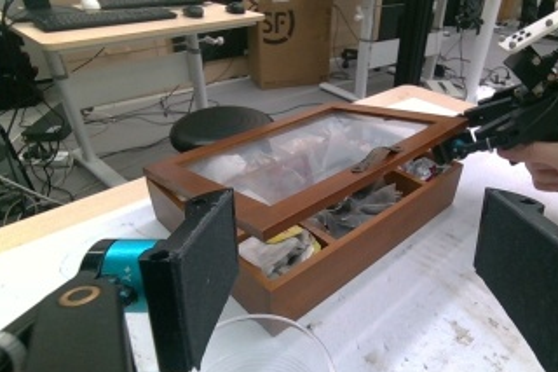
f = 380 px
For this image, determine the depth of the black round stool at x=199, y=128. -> 1.101 m.
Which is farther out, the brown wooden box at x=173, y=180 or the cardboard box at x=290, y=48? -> The cardboard box is the farther one.
